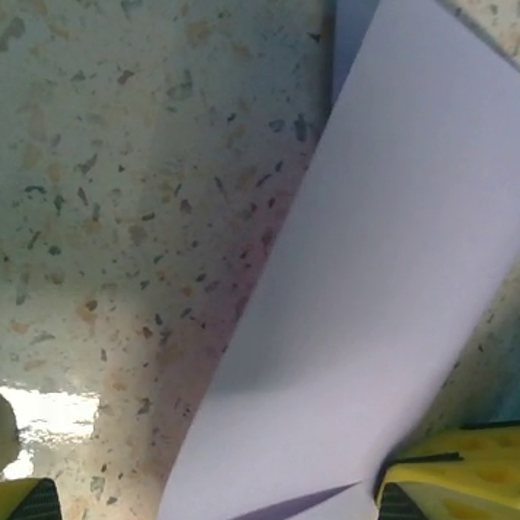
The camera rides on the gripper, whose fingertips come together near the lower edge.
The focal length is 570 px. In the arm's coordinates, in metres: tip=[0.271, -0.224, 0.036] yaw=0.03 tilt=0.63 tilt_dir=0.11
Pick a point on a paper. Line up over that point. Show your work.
Paper: at (446, 154)
Spot straight below the gripper: (142, 428)
Error right in the picture ~ 0.083 m
Error up in the picture ~ 0.045 m
Picture right, in the arm's axes = (cos(yaw), sin(yaw)) = (cos(0.03), sin(0.03)) = (1.000, 0.030)
Picture up, in the arm's axes = (-sin(yaw), cos(yaw)) = (-0.030, 1.000)
Move = error right * picture right + error up * picture up = 0.083 * (1.000, 0.030) + 0.045 * (-0.030, 1.000) = (0.082, 0.047) m
New position = tip + move = (0.271, -0.224) + (0.082, 0.047) = (0.353, -0.177) m
Distance to move = sqrt(0.082**2 + 0.047**2) = 0.095 m
Already lined up (within 0.02 m)? 0.095 >= 0.02, so no
